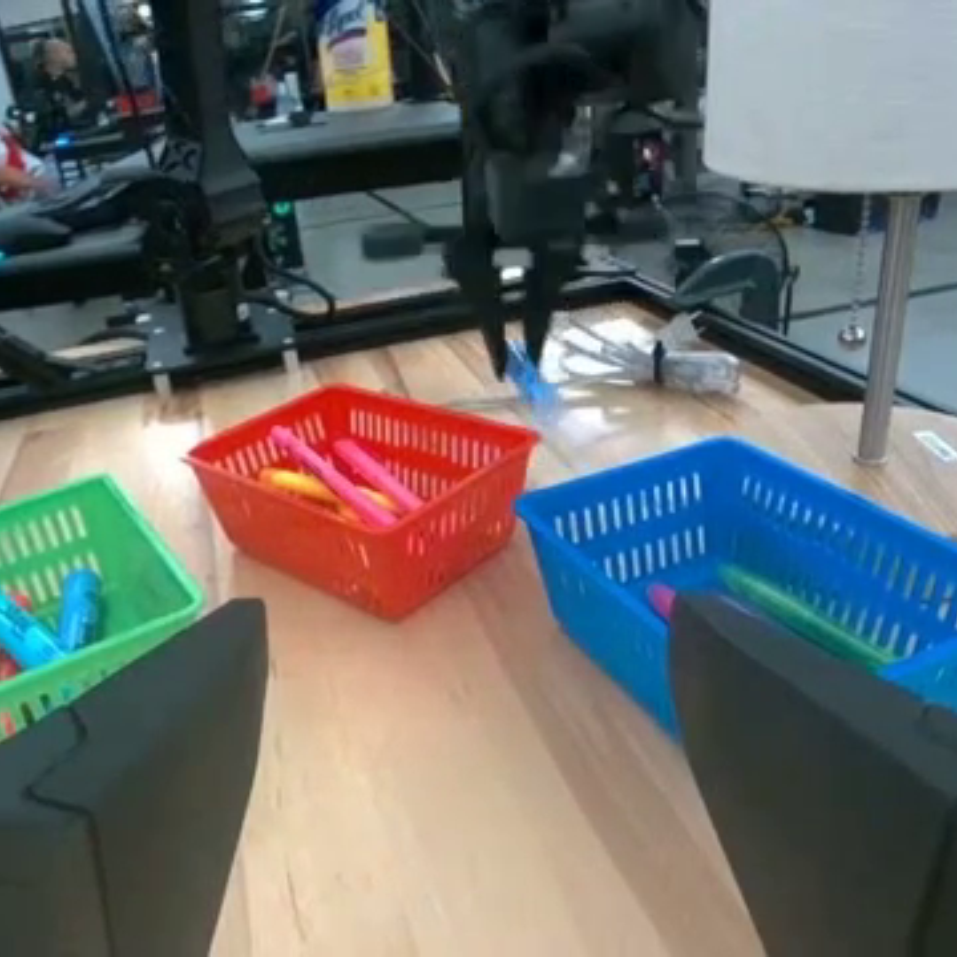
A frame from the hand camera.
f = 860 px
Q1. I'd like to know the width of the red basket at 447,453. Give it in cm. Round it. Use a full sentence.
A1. Width-wise, the red basket at 447,453 comes in at 17 centimeters.

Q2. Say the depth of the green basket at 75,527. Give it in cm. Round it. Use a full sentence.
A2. From the look of it, the green basket at 75,527 is 43 centimeters from the camera.

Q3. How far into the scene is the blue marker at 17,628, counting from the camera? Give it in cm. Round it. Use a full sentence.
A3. The depth of the blue marker at 17,628 is 36 centimeters.

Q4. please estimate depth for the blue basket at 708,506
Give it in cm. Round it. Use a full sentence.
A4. In this image, the depth of the blue basket at 708,506 is roughly 39 centimeters.

